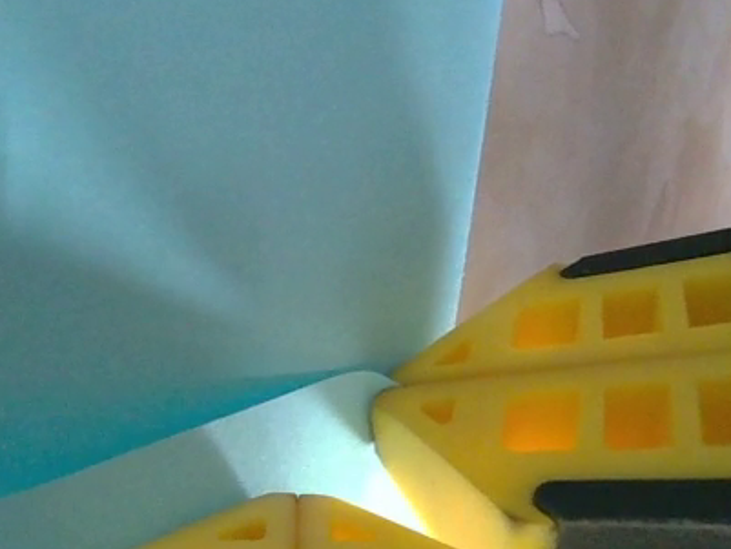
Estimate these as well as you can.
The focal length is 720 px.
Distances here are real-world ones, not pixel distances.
Say how far the point at (15, 148) is from the point at (15, 245).
Answer: 10 millimetres
Is the point at (566, 422) less than 140 millimetres out from the lens?
Answer: yes
Quick check: how far is the point at (46, 347) from the point at (626, 77)?
Answer: 135 millimetres
Out of the point at (46, 347) and the point at (626, 77), which is closer in?
Answer: the point at (46, 347)
